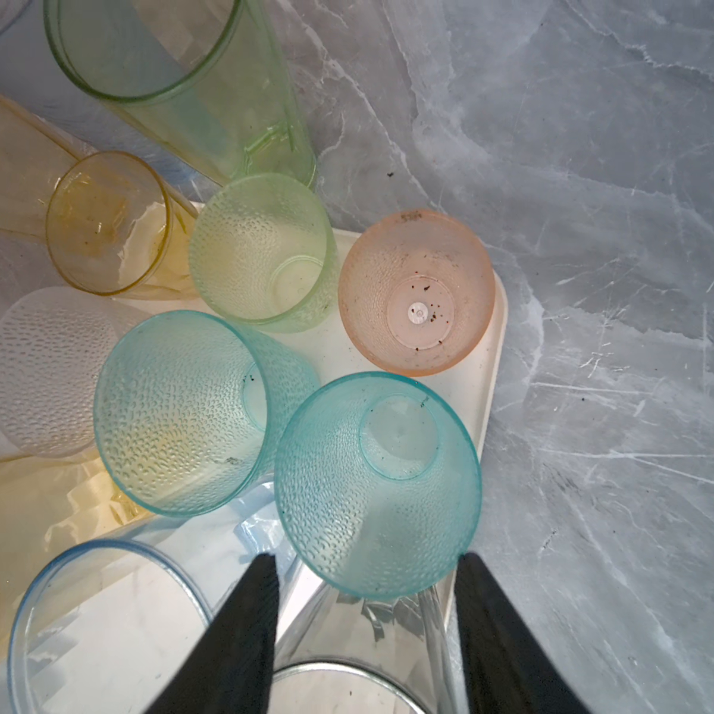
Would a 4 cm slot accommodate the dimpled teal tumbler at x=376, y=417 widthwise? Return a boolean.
false
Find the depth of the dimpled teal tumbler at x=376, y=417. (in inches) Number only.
6.0
